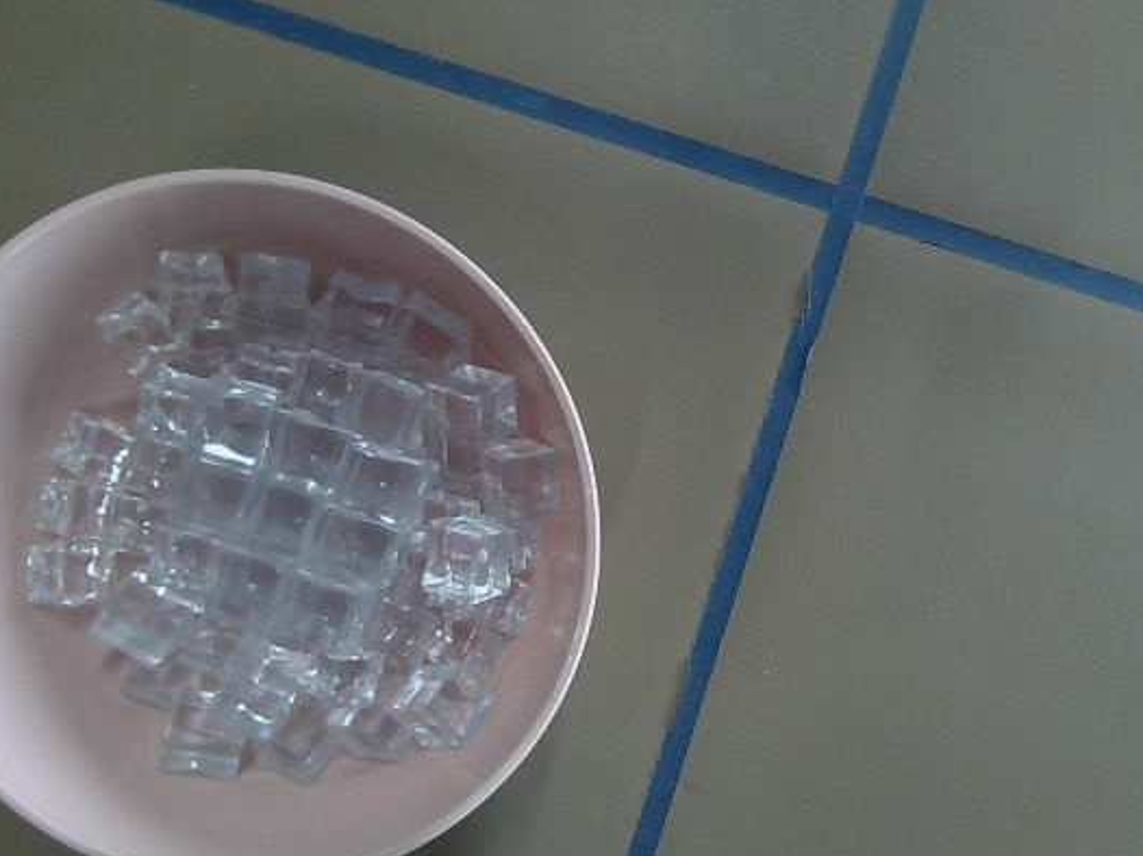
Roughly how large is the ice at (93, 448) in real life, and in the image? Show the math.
Real size ≈ 2.3 cm
Endpoints: (59, 436), (124, 460)
Size in the image = √((124 − 59)² + (460 − 436)²) = 69 px
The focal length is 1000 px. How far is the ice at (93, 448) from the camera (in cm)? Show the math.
Depth = focal length × real size ÷ size in the image = 1000 × 2.3 ÷ 69 = 33.3 cm
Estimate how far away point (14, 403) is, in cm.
31.1
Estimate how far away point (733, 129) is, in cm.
36.9
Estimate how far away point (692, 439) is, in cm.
37.6
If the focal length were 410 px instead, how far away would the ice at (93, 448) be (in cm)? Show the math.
Depth = focal length × real size ÷ size in the image = 410 × 2.3 ÷ 69 = 13.7 cm
